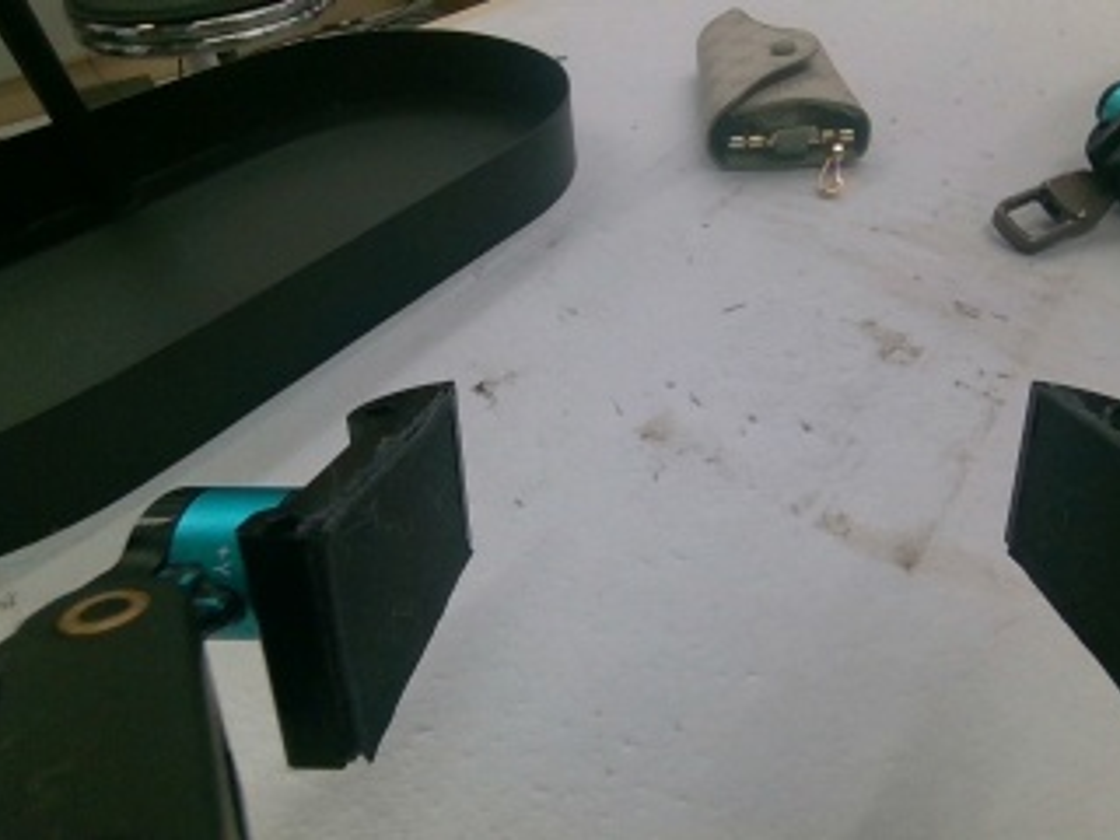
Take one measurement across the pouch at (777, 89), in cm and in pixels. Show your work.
Physical span ≈ 6.0 cm
Endpoints: (698, 89), (848, 89)
Span in pixels = 848 - 698 = 150 px
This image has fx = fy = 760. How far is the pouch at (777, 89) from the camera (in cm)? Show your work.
Depth = focal length * physical span / span in pixels = 760 * 6.0 / 150 = 30.4 cm
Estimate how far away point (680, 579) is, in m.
0.161
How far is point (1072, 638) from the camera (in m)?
0.151
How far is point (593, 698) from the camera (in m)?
0.143
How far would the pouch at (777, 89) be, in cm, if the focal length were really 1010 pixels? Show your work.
Depth = focal length * physical span / span in pixels = 1010 * 6.0 / 150 = 40.4 cm
